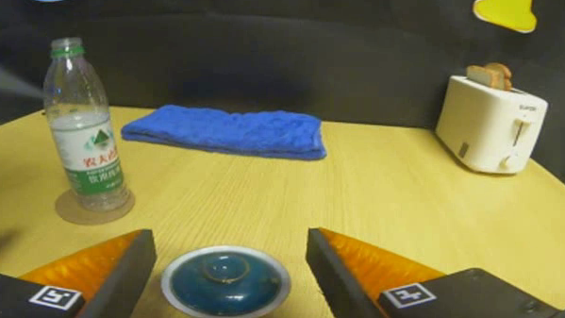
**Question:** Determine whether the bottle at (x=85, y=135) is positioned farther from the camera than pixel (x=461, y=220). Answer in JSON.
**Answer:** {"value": false}

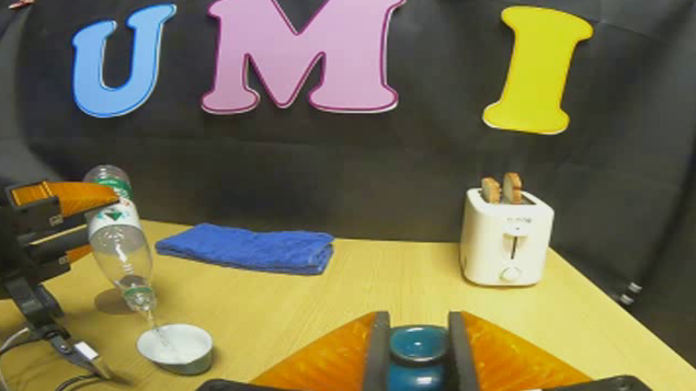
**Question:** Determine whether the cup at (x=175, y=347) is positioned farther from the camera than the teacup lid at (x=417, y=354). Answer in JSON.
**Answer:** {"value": true}

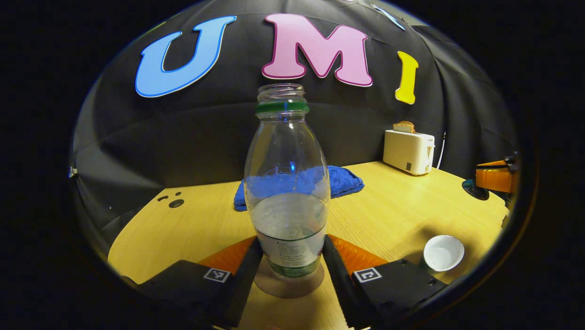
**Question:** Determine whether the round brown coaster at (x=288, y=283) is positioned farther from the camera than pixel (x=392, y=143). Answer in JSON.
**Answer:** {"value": false}

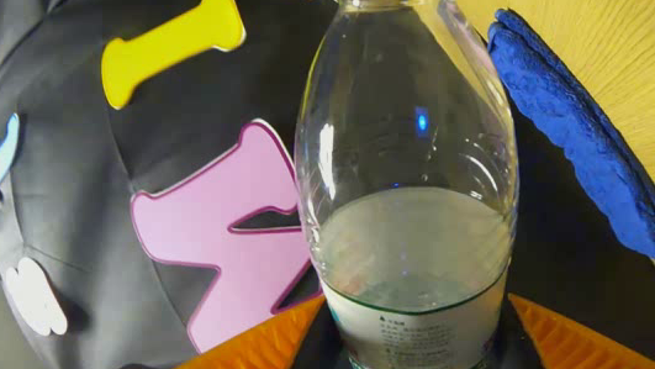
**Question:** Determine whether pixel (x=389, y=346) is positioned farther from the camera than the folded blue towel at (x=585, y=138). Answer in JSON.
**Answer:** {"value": false}

